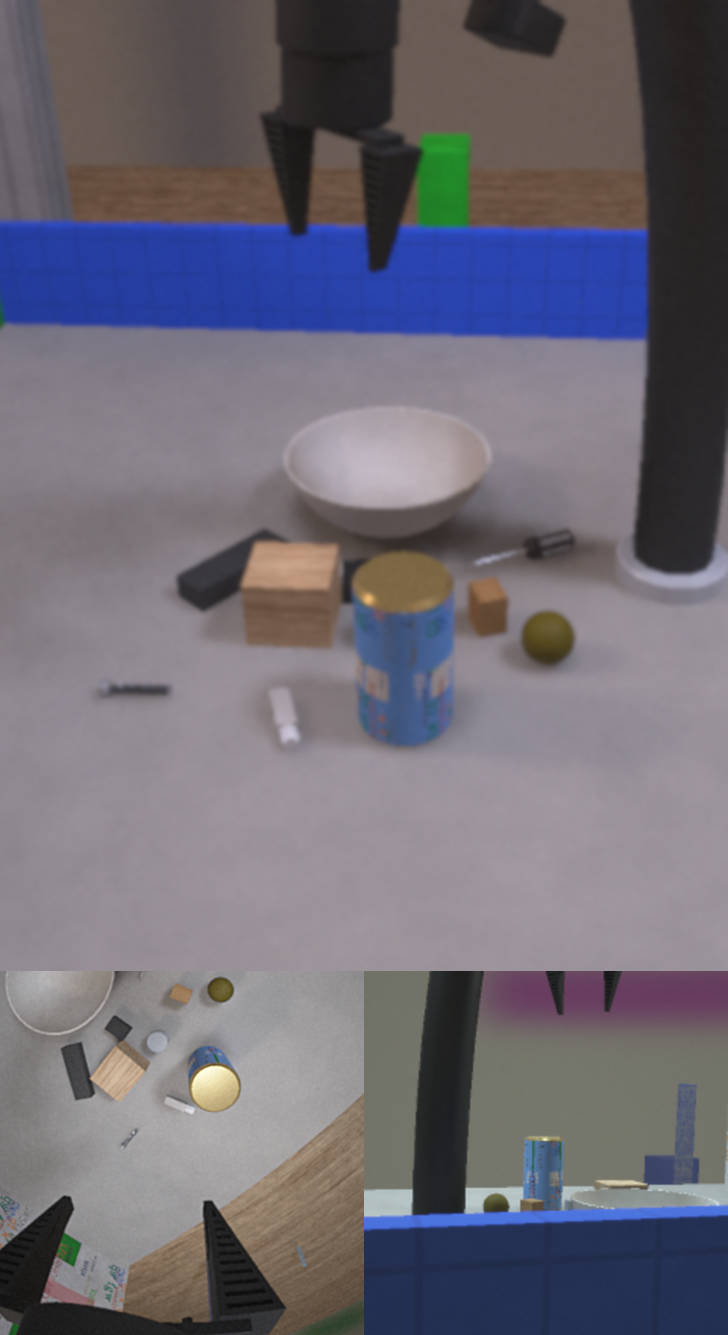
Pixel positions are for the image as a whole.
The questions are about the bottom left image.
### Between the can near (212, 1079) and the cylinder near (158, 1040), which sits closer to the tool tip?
Nearer: the can

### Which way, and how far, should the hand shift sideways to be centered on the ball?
It comes to 3.1 inches right.

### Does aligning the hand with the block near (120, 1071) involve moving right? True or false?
False

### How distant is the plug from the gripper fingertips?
12.6 inches away.

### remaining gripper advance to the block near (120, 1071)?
10.5 inches more.

